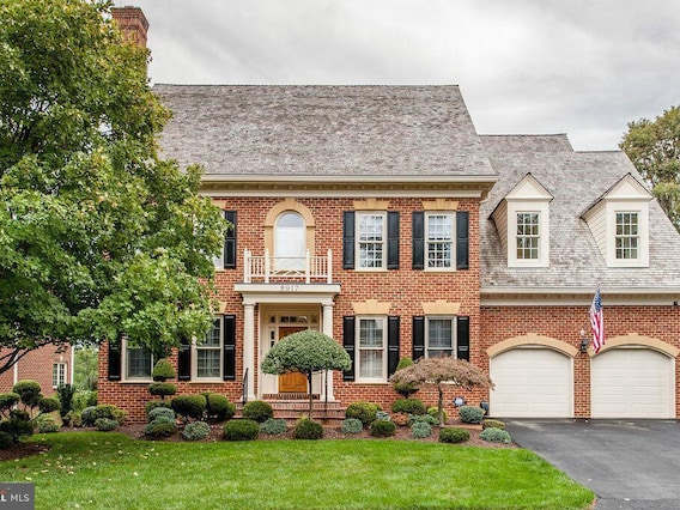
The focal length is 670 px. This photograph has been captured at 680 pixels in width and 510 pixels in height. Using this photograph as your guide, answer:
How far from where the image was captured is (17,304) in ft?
36.1

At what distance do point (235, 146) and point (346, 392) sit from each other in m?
7.73

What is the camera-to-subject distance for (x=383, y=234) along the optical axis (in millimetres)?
18759

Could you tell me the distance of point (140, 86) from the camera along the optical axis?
1324 cm

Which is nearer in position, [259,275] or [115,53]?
[115,53]

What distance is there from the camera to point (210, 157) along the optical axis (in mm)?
19162

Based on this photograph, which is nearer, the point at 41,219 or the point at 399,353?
the point at 41,219

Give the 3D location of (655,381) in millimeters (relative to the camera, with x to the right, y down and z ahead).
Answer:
(8967, 3590, 19221)

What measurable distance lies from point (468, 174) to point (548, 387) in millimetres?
6498

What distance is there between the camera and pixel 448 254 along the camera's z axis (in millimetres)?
18694

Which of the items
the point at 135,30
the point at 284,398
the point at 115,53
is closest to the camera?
the point at 115,53

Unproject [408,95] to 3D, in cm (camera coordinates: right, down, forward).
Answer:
(226, -525, 2214)

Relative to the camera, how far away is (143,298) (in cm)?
1140

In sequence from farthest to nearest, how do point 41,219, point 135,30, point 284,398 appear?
point 135,30 > point 284,398 > point 41,219

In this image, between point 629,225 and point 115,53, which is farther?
point 629,225

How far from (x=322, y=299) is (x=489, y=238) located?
19.4 feet

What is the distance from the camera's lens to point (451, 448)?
13.2 metres

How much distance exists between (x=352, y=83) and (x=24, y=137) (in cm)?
1275

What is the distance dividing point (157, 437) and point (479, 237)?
1033 cm

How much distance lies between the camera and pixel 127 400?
1829 cm

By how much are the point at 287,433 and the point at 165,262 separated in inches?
209

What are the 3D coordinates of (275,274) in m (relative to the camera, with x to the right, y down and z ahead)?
(-1.74, 0.54, 18.30)

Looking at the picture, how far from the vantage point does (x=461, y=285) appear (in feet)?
60.7
